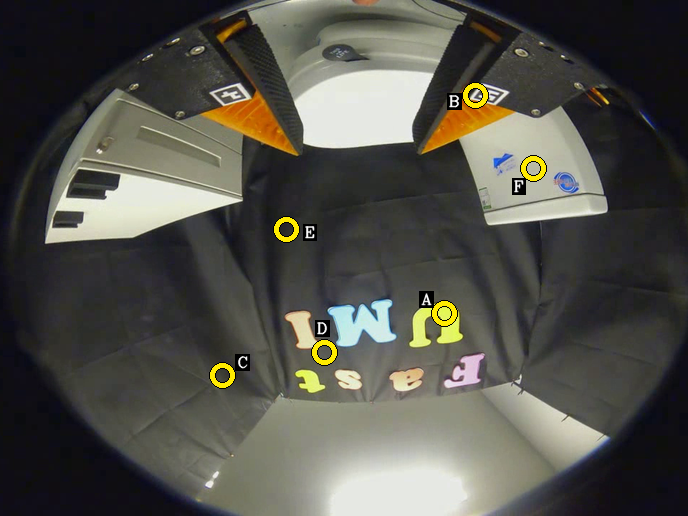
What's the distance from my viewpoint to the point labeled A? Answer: About 122.4 cm.
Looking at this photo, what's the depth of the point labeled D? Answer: About 141.1 cm.
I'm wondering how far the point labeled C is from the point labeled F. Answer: About 150.5 cm.
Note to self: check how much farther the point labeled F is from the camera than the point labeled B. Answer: About 26.2 cm.
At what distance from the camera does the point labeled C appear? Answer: About 96.1 cm.
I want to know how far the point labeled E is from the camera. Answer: About 121.3 cm.
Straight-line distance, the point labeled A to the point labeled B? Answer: About 134.8 cm.
